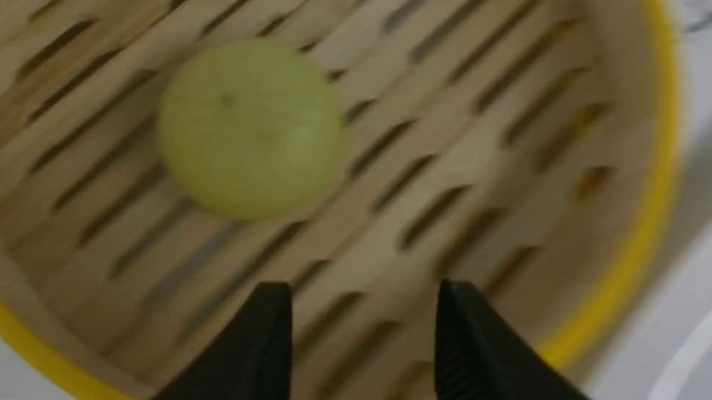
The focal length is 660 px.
### How far should the jaws open to grab the yellow bun? Tell me briefly.
It measures about 0.059 meters.

### Depth to the yellow bun, please. Tell me briefly.
Looks like 0.195 meters.

